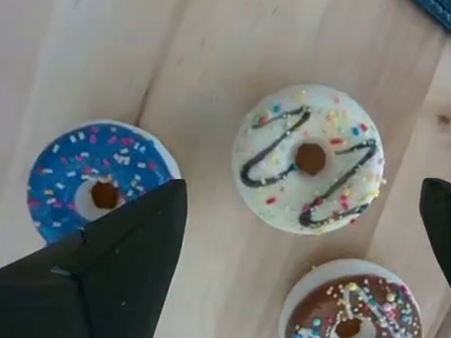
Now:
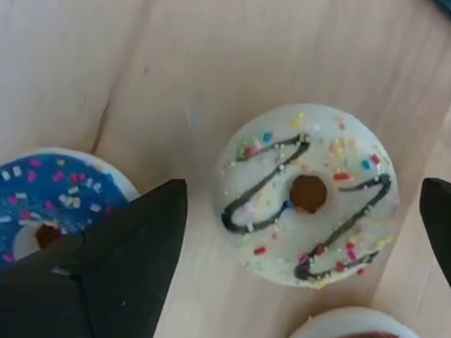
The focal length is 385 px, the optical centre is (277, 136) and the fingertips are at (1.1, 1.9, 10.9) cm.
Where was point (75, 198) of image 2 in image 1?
[126, 157]
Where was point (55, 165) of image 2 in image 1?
[110, 131]
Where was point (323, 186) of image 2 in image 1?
[322, 151]
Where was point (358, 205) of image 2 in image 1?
[350, 164]
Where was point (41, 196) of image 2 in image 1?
[100, 155]
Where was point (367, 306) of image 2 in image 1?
[363, 259]
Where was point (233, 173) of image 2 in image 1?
[250, 138]
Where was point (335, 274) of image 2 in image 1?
[332, 222]
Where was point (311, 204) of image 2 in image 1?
[313, 168]
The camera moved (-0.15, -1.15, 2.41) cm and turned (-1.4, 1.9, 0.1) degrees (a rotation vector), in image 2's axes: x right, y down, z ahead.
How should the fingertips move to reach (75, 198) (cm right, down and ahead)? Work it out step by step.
Match in image 1: (126, 157)
Lens distortion: small
Corrected for the turn = (126, 157) rotated by (1.4, -1.9, -0.1) degrees = (111, 148)
Parallax in y = 148 - 198 = -50 px
Pixels from centre = 148 - 136 = 12 px
Depth = (focal length · move down - pixels from centre · move ahead) / parallax = (385 · (-1.15) - 12 · 2.41) / (-50) = (-442.75 - 28.92) / (-50) = -471.67 / (-50) = 9.4 cm
Right of the camera = (x - centre x) · depth / focal length = (75 - 277) · 9.4 / 385 = -4.9 cm
Down from the camera = (y - centre y) · depth / focal length = (198 - 136) · 9.4 / 385 = 1.5 cm
Offset = (right, down, depth) - fingertips = (-4.9, 1.5, 9.4) - (1.1, 1.9, 10.9) = (-6.0, -0.4, -1.5) cm
Is that point where the fingertips would close? no
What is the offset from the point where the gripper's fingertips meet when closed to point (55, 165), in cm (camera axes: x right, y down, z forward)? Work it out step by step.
Match in image 1: (110, 131)
Lens distortion: small
Corrected for the turn = (110, 131) rotated by (1.4, -1.9, -0.1) degrees = (94, 122)
Parallax in y = 122 - 165 = -43 px
Pixels from centre = 122 - 136 = -14 px
Depth = (focal length · move down - pixels from centre · move ahead) / parallax = (385 · (-1.15) - (-14) · 2.41) / (-43) = (-442.75 - (-33.74)) / (-43) = -409.01 / (-43) = 9.5 cm
Right of the camera = (x - centre x) · depth / focal length = (55 - 277) · 9.5 / 385 = -5.5 cm
Down from the camera = (y - centre y) · depth / focal length = (165 - 136) · 9.5 / 385 = 0.7 cm
Offset = (right, down, depth) - fingertips = (-5.5, 0.7, 9.5) - (1.1, 1.9, 10.9) = (-6.6, -1.2, -1.4) cm
Is that point where the fingertips would close? no
